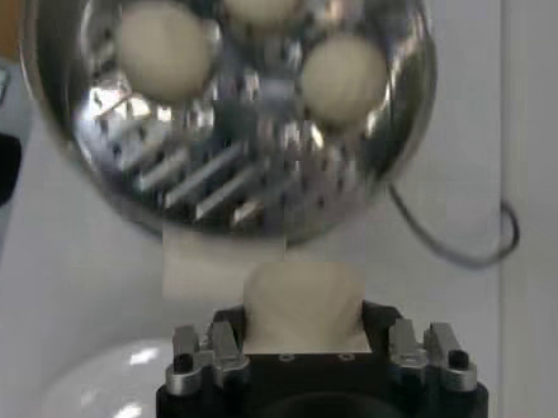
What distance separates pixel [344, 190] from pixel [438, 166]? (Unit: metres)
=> ~0.243 metres
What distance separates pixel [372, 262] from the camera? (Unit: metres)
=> Pixel [372, 262] sits about 0.512 metres away.
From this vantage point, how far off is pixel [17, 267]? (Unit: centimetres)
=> Depth: 45.3 centimetres.
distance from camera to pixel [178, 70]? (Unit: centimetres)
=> It's 32.8 centimetres away.
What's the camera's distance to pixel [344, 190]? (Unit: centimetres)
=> About 36.8 centimetres.
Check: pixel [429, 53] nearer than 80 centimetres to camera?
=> yes
